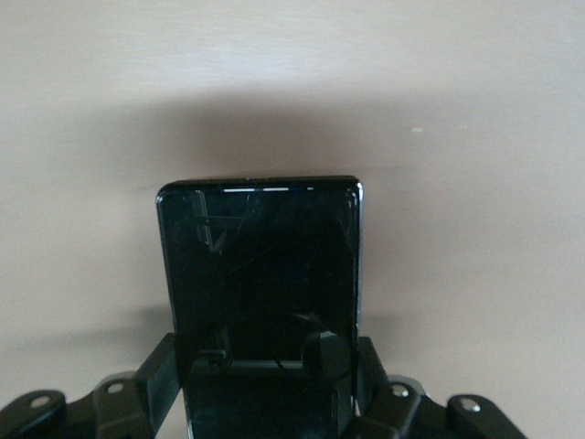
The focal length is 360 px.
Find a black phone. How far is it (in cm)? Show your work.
Position in the image: (262, 251)
Endpoints: (172, 307), (358, 307)
Size in the image = 358 - 172 = 186 px
True size ≈ 6.8 cm
Depth = focal length * true size / size in the image = 360 * 6.8 / 186 = 13.2 cm
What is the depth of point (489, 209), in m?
0.14
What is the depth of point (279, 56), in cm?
12.4
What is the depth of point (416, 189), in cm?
14.1
